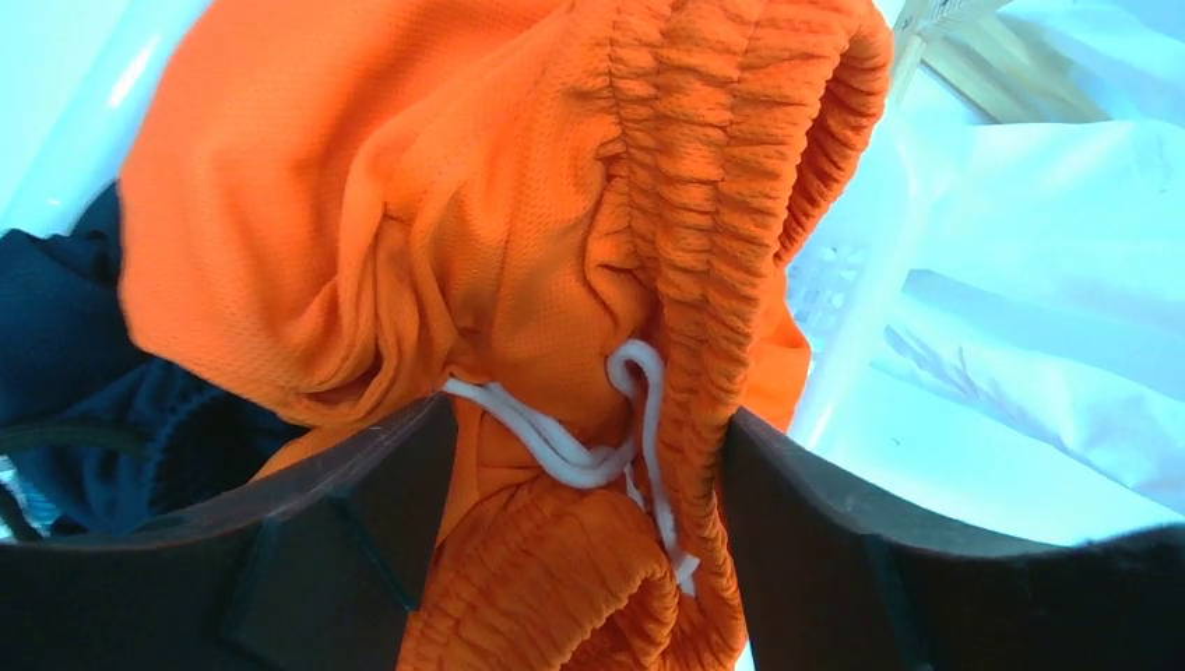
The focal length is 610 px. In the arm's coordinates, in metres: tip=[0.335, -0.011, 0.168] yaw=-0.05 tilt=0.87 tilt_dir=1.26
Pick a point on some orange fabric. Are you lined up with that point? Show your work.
Orange fabric: pixel (421, 208)
Going straight down, the gripper lands at: (581, 409)
Gap right in the picture: about -0.037 m
Gap up in the picture: about 0.045 m
Picture right, in the arm's axes = (cos(yaw), sin(yaw)) = (cos(-0.05), sin(-0.05)) = (0.999, -0.050)
Picture up, in the arm's axes = (-sin(yaw), cos(yaw)) = (0.050, 0.999)
Move = gap right * picture right + gap up * picture up = -0.037 * (0.999, -0.050) + 0.045 * (0.050, 0.999) = (-0.035, 0.047) m
Goal = tip + move = (0.335, -0.011) + (-0.035, 0.047) = (0.300, 0.036) m
Distance to move = sqrt((-0.035)^2 + 0.047^2) = 0.059 m
Lined up (within 0.02 m)? 0.059 >= 0.02, so no
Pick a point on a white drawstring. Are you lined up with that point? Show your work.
White drawstring: pixel (577, 470)
Going straight down, the gripper lands at: (581, 409)
Gap right in the picture: about -0.002 m
Gap up in the picture: about -0.012 m
Picture right, in the arm's axes = (cos(yaw), sin(yaw)) = (cos(-0.05), sin(-0.05)) = (0.999, -0.050)
Picture up, in the arm's axes = (-sin(yaw), cos(yaw)) = (0.050, 0.999)
Move = gap right * picture right + gap up * picture up = -0.002 * (0.999, -0.050) + (-0.012) * (0.050, 0.999) = (-0.003, -0.012) m
Goal = tip + move = (0.335, -0.011) + (-0.003, -0.012) = (0.332, -0.023) m
Distance to move = sqrt((-0.003)^2 + (-0.012)^2) = 0.012 m
Lined up (within 0.02 m)? 0.012 < 0.02, so yes
